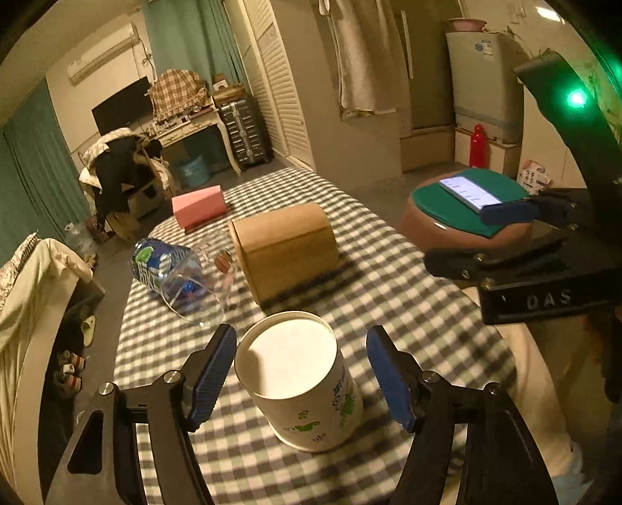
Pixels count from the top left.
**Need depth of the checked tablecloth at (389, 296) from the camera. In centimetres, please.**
20.9

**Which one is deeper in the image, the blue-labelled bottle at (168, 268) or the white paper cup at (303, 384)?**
blue-labelled bottle

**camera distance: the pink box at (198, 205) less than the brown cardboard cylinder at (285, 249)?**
No

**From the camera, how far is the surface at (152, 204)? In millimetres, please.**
1943

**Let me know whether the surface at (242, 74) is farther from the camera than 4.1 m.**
No

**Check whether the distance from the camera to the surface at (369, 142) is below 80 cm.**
No

